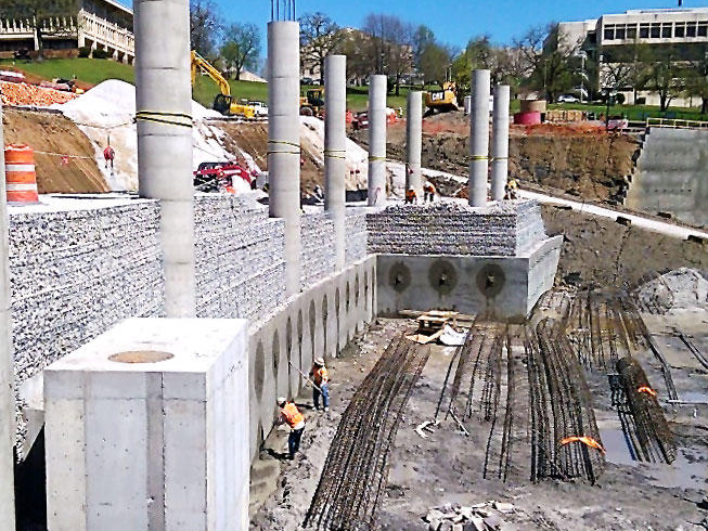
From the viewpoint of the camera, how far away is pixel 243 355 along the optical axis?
8776 mm

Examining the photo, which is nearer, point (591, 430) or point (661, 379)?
point (591, 430)

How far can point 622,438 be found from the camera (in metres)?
18.0

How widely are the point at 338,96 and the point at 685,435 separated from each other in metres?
13.9

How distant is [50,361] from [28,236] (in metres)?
1.52

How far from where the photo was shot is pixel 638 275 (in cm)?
3786

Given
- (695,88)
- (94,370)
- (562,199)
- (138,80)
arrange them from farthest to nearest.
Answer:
(695,88), (562,199), (138,80), (94,370)

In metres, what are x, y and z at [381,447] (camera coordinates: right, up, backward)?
(0.54, -3.70, -16.96)

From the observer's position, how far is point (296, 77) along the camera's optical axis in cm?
2138

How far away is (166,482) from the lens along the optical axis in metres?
7.11

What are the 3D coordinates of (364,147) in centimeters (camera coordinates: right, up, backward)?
(65, 770, -5515)

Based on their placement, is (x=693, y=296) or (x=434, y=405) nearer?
(x=434, y=405)

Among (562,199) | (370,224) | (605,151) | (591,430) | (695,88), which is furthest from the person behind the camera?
(695,88)

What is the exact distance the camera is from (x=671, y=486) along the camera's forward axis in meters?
15.4

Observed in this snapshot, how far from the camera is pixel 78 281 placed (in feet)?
33.0

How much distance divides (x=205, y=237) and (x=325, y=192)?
36.8 ft

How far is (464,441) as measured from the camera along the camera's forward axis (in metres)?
17.5

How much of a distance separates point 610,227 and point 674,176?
15.9 metres

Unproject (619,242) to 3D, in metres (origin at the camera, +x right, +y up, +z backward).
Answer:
(12.28, 1.06, -40.13)

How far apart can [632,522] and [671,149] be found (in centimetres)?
4494

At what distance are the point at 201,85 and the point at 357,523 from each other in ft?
201

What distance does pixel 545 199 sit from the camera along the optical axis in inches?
1797

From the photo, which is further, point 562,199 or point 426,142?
point 426,142
